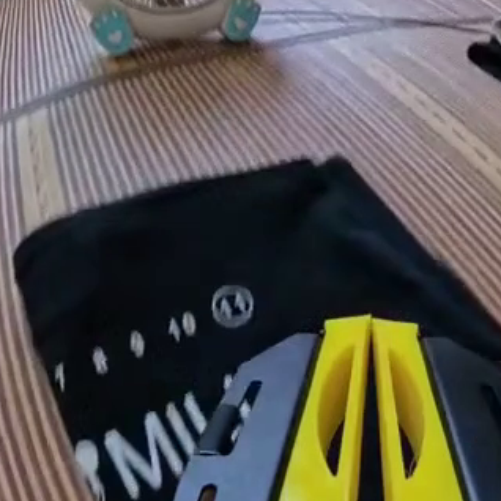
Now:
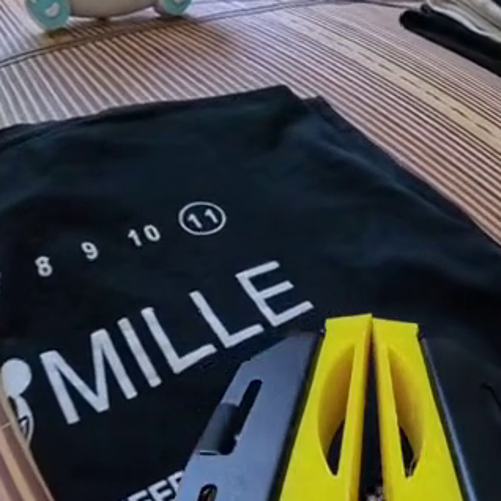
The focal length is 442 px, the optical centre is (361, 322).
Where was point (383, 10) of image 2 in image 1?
[455, 36]
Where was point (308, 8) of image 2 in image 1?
[374, 35]
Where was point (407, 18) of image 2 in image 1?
[475, 51]
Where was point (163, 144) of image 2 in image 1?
[196, 228]
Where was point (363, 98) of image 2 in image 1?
[406, 158]
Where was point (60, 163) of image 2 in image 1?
[102, 249]
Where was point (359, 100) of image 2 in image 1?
[402, 160]
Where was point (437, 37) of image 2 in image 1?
out of view
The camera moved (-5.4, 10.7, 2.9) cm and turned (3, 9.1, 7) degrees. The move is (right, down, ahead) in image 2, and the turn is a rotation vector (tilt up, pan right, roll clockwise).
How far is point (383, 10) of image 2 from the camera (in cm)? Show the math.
Same point in image 1: (455, 36)
Lens distortion: too large to triangulate
Depth ≈ 80.8 cm
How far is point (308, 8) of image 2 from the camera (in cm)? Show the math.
Same point in image 1: (374, 35)
Lens distortion: too large to triangulate
Depth ≈ 72.9 cm
